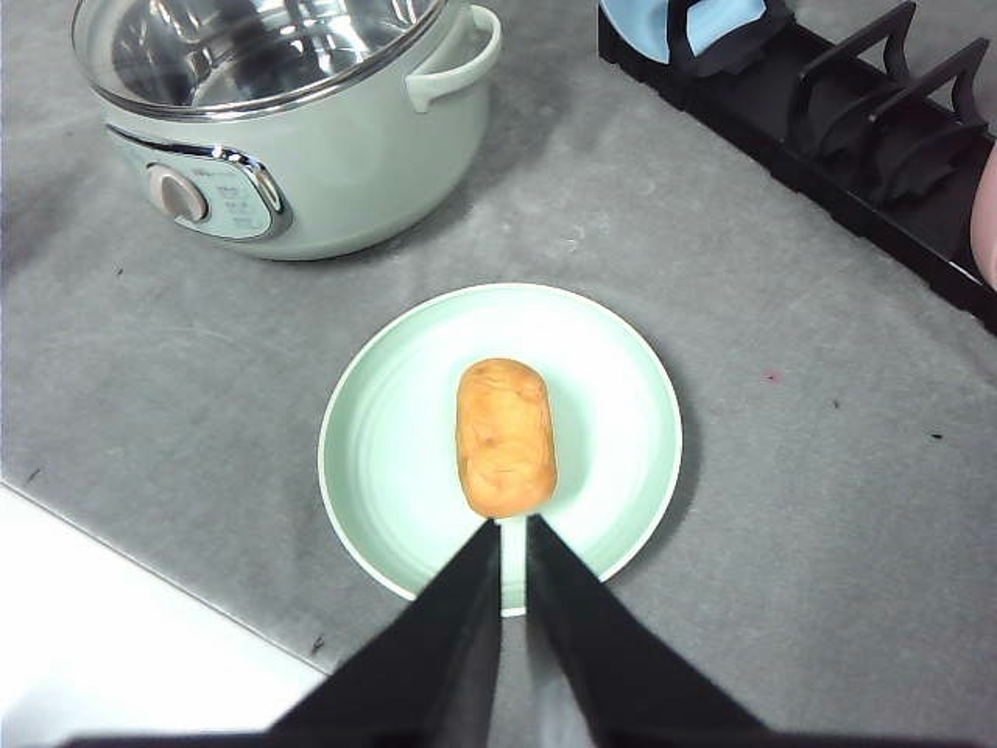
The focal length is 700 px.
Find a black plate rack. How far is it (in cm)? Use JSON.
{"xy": [908, 198], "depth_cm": 45.5}
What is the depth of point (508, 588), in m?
0.358
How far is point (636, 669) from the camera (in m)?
0.077
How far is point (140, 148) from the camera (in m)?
0.407
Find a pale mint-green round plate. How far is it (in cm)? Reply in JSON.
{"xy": [399, 515], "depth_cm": 38.7}
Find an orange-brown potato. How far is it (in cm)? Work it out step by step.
Location: (507, 466)
Opposite edges: (496, 359), (512, 515)
Span in the image = √((512 - 496)² + (515 - 359)²) = 157 px
Physical span ≈ 8.3 cm
Distance from the camera = focal length · physical span / span in the image = 700 · 8.3 / 157 = 37.0 cm
